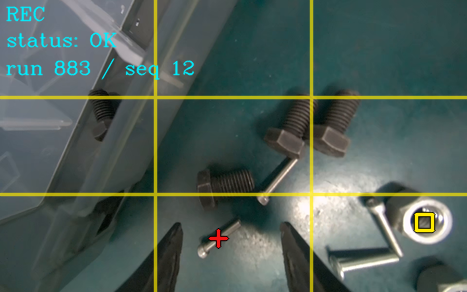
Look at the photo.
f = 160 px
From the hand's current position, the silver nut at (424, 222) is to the right.
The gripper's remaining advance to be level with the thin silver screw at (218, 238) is one centimetre.
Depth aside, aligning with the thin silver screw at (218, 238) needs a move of one centimetre left and two centimetres down.
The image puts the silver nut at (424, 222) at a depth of nine centimetres.
